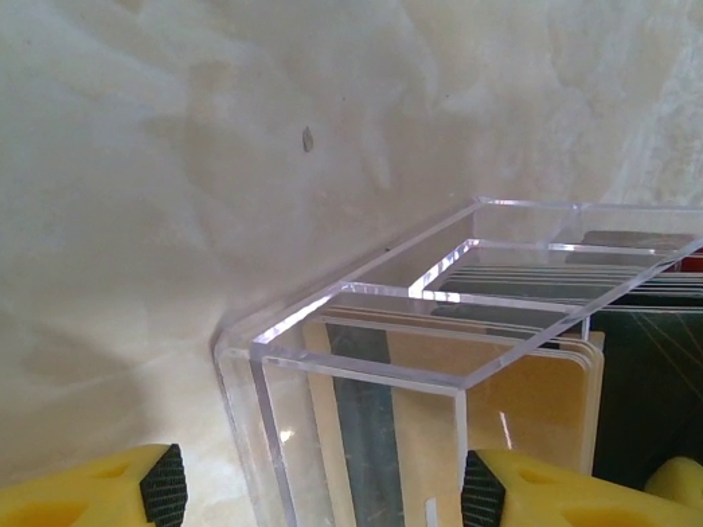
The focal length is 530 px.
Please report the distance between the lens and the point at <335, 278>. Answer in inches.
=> 4.9in
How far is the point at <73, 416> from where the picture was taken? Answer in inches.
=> 3.4in
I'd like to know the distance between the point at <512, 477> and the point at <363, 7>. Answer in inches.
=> 3.8in
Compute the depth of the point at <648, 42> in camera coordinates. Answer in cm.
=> 23.7cm
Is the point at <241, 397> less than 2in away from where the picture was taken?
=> no
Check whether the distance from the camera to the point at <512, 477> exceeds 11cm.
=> no
